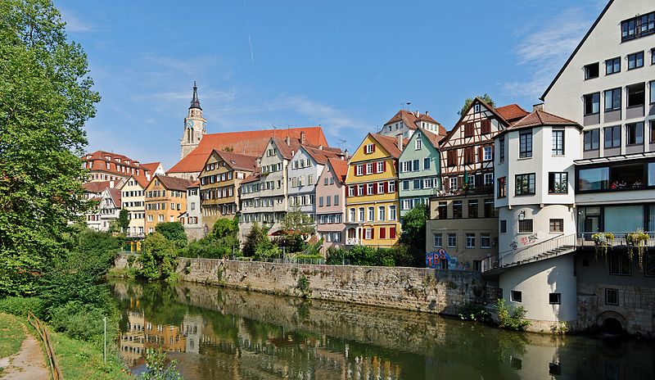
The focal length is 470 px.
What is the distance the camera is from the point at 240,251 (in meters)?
55.2

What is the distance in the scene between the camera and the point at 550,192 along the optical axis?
2611 centimetres

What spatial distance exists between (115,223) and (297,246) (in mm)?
42726

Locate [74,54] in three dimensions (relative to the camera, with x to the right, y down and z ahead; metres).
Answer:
(-13.70, -7.35, 25.45)

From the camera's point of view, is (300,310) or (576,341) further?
(300,310)

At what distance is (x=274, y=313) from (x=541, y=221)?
19593mm

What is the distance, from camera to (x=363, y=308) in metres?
34.9

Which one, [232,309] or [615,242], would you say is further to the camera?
[232,309]

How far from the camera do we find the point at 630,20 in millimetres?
25312

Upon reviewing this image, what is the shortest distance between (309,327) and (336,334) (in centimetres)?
256

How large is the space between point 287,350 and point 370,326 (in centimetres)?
681

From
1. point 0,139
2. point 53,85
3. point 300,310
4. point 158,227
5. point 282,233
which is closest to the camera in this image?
point 0,139

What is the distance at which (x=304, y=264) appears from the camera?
1587 inches

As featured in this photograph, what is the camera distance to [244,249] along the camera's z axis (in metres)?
53.8

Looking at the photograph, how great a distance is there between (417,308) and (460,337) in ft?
21.9

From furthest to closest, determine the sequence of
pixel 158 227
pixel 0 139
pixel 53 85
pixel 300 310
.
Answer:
pixel 158 227
pixel 300 310
pixel 53 85
pixel 0 139

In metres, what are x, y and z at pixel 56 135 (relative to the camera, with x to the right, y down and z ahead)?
(-12.74, -2.56, 22.03)

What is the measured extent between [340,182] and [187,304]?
1895 centimetres

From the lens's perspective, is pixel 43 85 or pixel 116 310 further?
pixel 116 310

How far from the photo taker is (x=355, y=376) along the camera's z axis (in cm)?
2075

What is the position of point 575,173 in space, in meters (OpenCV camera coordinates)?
(13.91, -0.94, 26.27)

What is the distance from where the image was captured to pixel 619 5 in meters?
25.7

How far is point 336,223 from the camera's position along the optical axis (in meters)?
48.1
